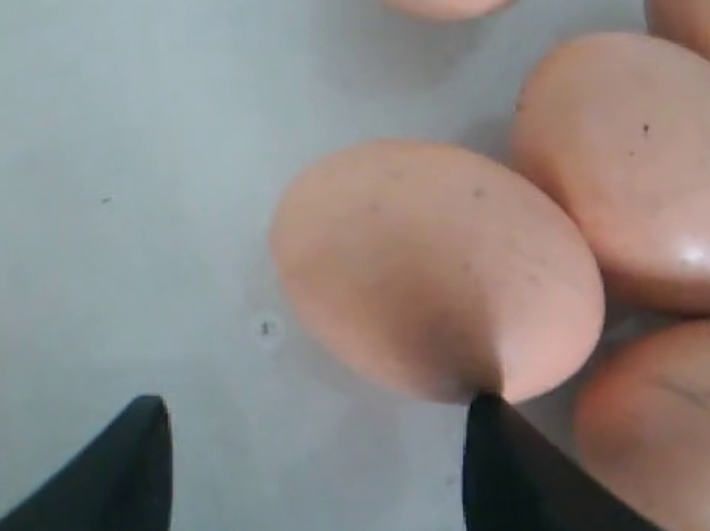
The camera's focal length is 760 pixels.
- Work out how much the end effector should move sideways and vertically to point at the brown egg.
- Move 0.016 metres to the right and 0.028 metres up.
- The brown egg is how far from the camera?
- It's 0.116 metres away.
